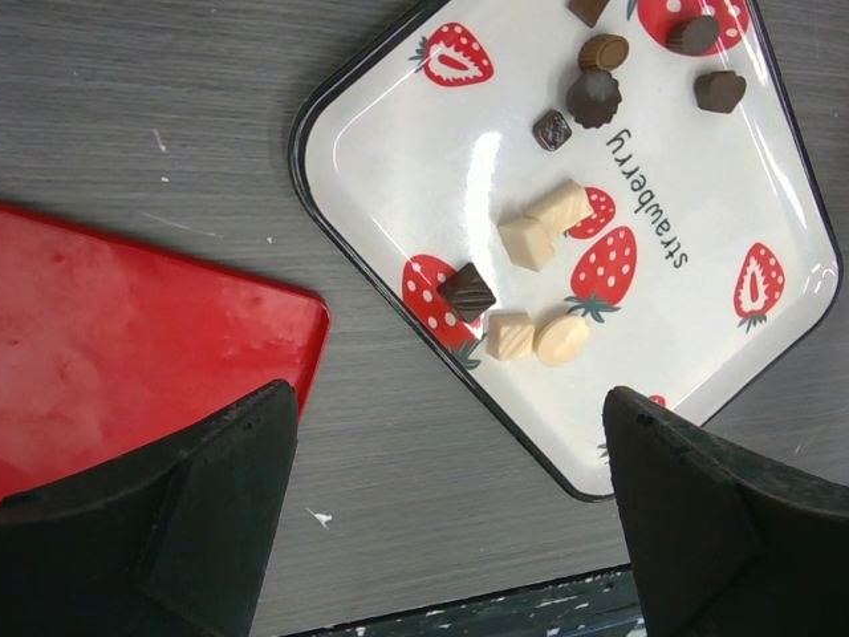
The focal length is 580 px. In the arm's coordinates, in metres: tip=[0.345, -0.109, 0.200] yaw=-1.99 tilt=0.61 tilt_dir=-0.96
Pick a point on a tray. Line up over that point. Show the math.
Tray: pixel (421, 159)
Going straight down, the gripper lands at: (343, 251)
Gap right in the picture ≈ 0.046 m
Gap up in the picture ≈ 0.044 m
Picture right, in the arm's axes = (cos(yaw), sin(yaw)) = (cos(-1.99), sin(-1.99)) = (-0.407, -0.913)
Picture up, in the arm's axes = (-sin(yaw), cos(yaw)) = (0.913, -0.407)
Move = gap right · picture right + gap up · picture up = 0.046 · (-0.407, -0.913) + 0.044 · (0.913, -0.407) = (0.021, -0.060) m
New position = tip + move = (0.345, -0.109) + (0.021, -0.060) = (0.366, -0.169) m
Length of the move = √(0.021² + (-0.060)²) = 0.064 m
Lined up already (within 0.02 m)? 0.064 ≥ 0.02, so no
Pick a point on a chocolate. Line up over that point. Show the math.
Chocolate: pixel (467, 292)
Going straight down, the gripper lands at: (343, 251)
Gap right in the picture ≈ 0.069 m
Gap up in the picture ≈ -0.030 m
Picture right, in the arm's axes = (cos(yaw), sin(yaw)) = (cos(-1.99), sin(-1.99)) = (-0.407, -0.913)
Picture up, in the arm's axes = (-sin(yaw), cos(yaw)) = (0.913, -0.407)
Move = gap right · picture right + gap up · picture up = 0.069 · (-0.407, -0.913) + (-0.030) · (0.913, -0.407) = (-0.055, -0.051) m
New position = tip + move = (0.345, -0.109) + (-0.055, -0.051) = (0.290, -0.160) m
Length of the move = √((-0.055)² + (-0.051)²) = 0.075 m
Lined up already (within 0.02 m)? 0.075 ≥ 0.02, so no
